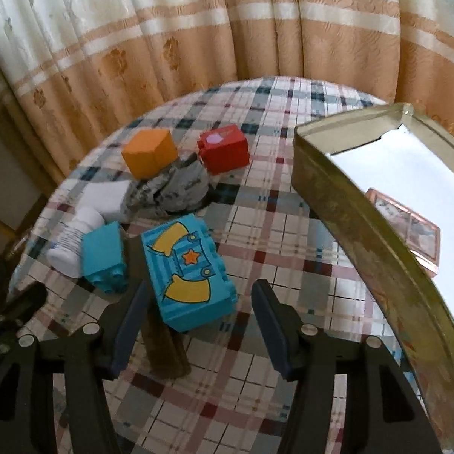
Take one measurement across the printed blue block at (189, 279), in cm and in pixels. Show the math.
Actual size: about 7.0 cm
Edges: (167, 221), (206, 324)
Size in pixels = sqrt((206 - 167)^2 + (324 - 221)^2) = 110 px
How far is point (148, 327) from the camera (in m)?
0.120
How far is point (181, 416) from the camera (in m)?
0.100
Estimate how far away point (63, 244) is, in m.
0.156
